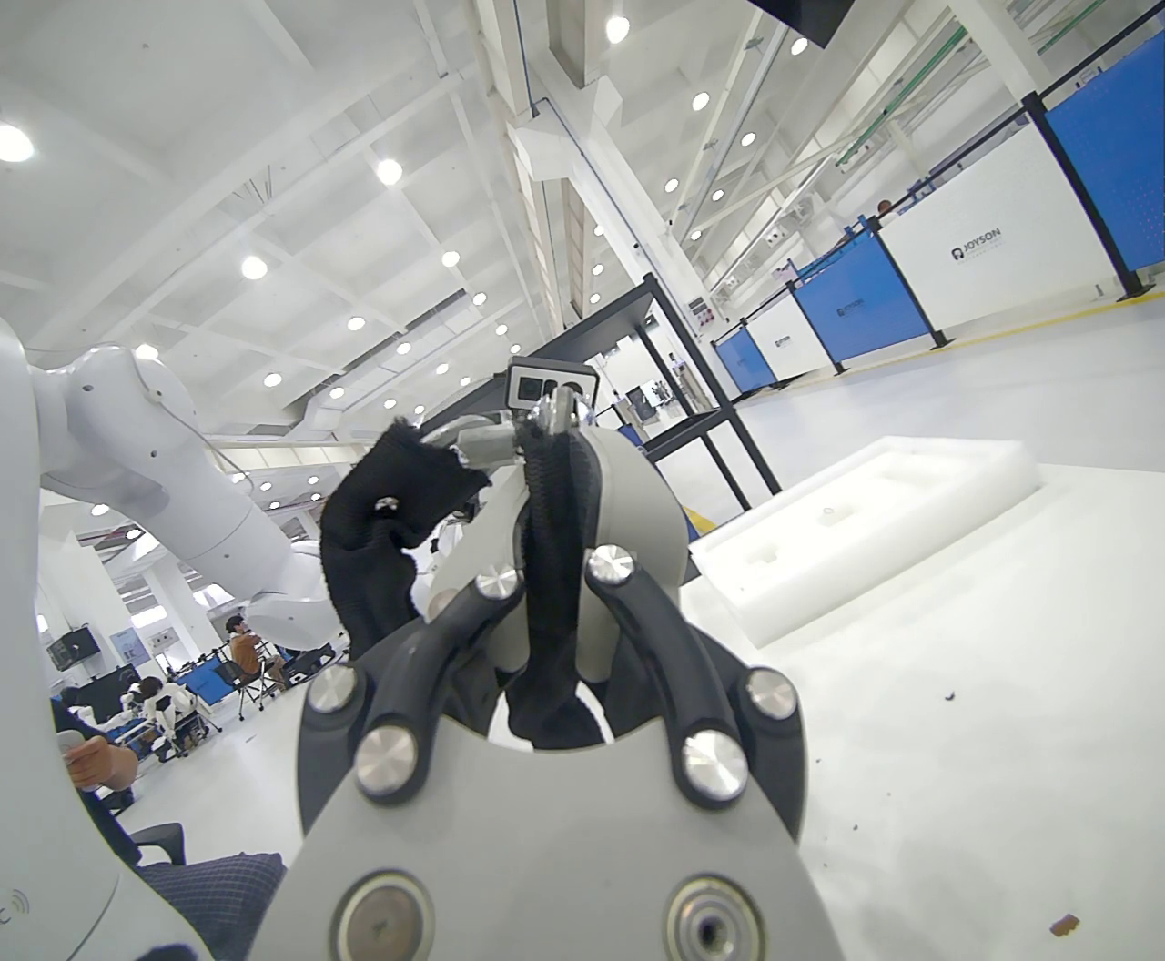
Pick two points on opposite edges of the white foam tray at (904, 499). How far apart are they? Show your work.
Actual size ≈ 29.8 cm
Opposite edges: (723, 598), (1002, 441)
Apparent size = √((1002 − 723)² + (598 − 441)²) = 320 px
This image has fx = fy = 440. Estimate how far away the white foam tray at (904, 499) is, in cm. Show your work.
Depth = focal length × actual size ÷ apparent size = 440 × 29.8 ÷ 320 = 41.0 cm
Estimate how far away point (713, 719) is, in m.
0.07
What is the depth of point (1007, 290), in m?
2.42
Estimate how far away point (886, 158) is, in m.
4.61
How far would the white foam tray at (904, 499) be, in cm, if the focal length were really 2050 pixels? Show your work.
Depth = focal length × actual size ÷ apparent size = 2050 × 29.8 ÷ 320 = 190.9 cm
